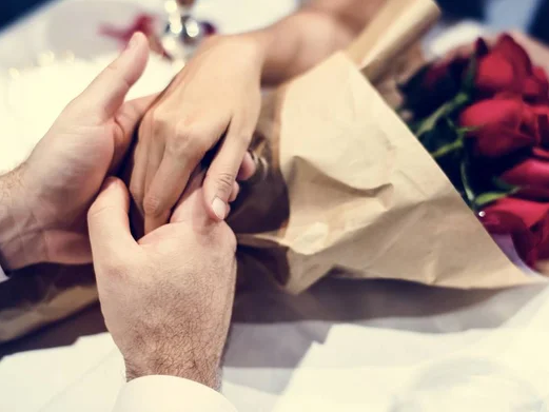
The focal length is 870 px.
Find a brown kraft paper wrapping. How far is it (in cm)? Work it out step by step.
Location: (356, 196)
Edges: (261, 124), (542, 280)
Size in pixels = √((542 - 261)² + (280 - 124)²) = 321 px
Physical size ≈ 24.1 cm
Distance = focal length × physical size / size in pixels = 870 × 24.1 / 321 = 65.3 cm
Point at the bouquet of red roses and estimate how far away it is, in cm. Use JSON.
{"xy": [503, 146], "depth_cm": 65.6}
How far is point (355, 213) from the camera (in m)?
0.645
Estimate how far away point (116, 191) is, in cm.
65.2
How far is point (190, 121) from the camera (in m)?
0.633
